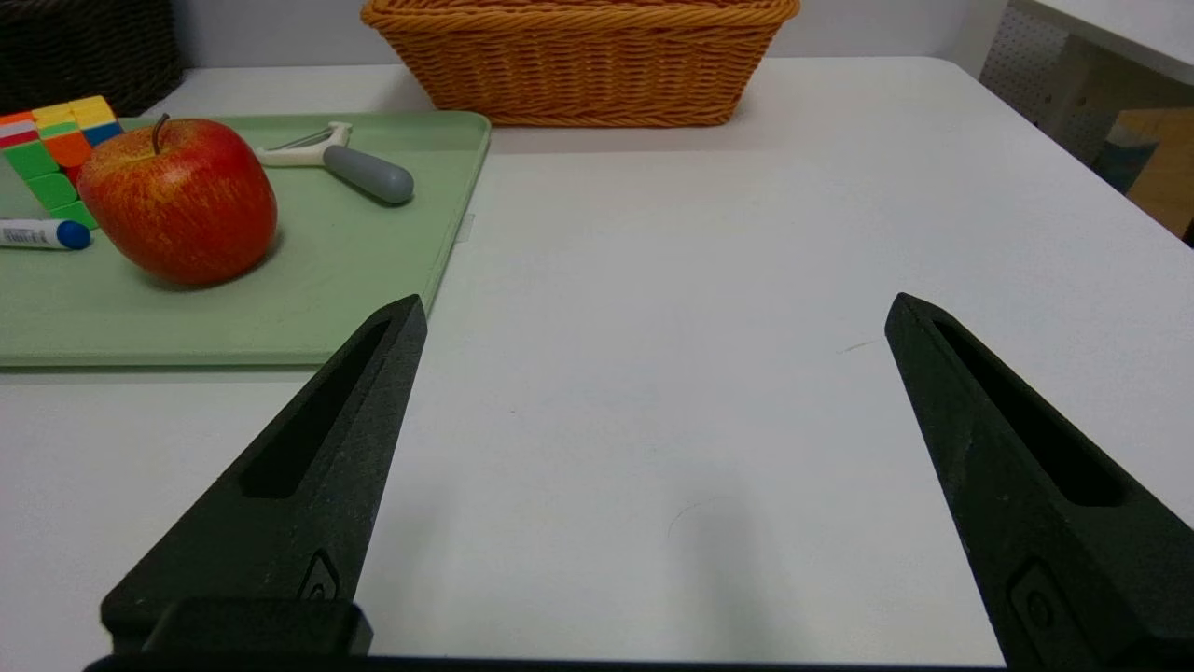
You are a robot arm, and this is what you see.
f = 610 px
(1) width of the apple?
Solution: 7.3 cm
